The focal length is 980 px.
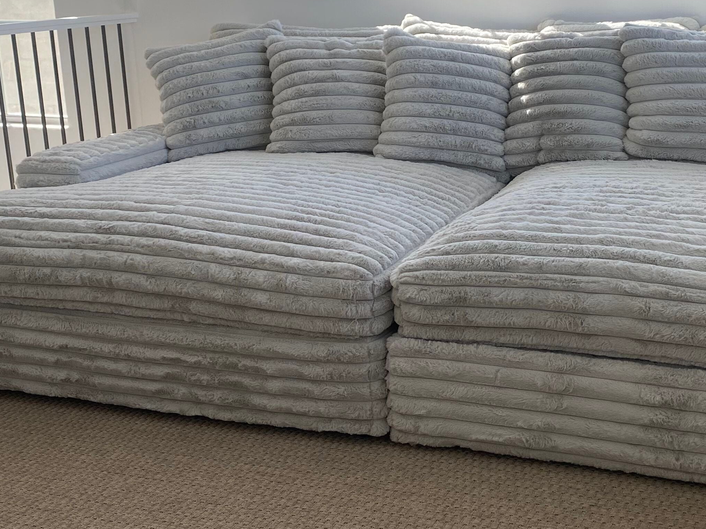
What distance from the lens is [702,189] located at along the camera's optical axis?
2.37m

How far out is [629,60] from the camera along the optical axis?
2.83 metres

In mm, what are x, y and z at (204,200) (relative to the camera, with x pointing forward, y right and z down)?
(2580, -373, -165)

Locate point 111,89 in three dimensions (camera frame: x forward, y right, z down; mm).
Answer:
(4167, -973, -718)

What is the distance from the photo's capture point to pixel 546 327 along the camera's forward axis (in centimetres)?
203

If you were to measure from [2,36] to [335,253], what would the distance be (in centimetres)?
270

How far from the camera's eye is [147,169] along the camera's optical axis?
3.13 m

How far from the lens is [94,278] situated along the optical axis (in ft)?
7.99

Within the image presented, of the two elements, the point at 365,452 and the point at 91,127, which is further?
the point at 91,127

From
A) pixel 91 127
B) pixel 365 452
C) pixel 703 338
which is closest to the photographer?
pixel 703 338

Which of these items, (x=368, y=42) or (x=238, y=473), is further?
(x=368, y=42)

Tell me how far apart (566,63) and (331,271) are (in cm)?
116

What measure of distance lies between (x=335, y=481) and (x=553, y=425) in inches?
18.8

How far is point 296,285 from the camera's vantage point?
2.21 meters

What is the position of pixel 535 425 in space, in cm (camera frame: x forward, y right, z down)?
(207, 39, 34)

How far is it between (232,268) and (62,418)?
62cm

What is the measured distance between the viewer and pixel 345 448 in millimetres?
2259

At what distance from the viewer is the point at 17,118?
4.99 m

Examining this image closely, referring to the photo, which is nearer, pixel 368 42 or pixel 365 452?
pixel 365 452

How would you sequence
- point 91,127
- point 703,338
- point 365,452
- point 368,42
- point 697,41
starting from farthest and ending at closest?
point 91,127
point 368,42
point 697,41
point 365,452
point 703,338

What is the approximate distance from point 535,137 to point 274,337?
1.10 meters

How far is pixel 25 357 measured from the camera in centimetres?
259

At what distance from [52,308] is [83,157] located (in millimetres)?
637
